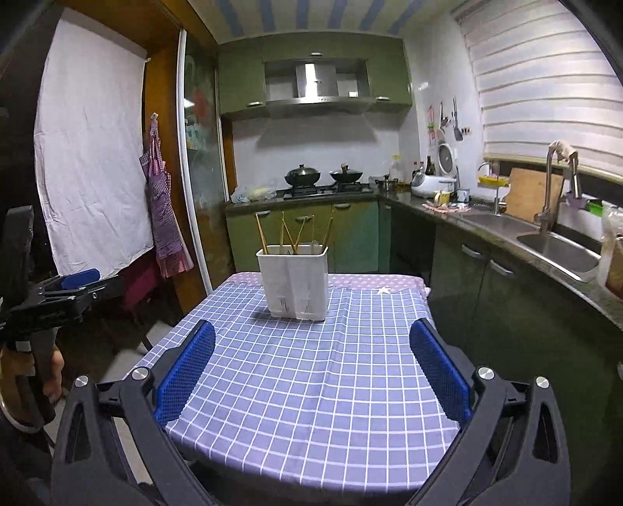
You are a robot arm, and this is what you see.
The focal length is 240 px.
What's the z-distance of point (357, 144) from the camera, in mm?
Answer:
Roughly 2245 millimeters.
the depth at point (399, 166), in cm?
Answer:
Roughly 226.4 centimeters.
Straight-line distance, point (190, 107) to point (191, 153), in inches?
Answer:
Roughly 13.7 inches.
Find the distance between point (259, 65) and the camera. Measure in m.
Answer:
Roughly 1.579 meters.
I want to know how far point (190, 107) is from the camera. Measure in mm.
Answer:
Roughly 1239 millimeters.
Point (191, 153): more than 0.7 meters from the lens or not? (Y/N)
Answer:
Y.
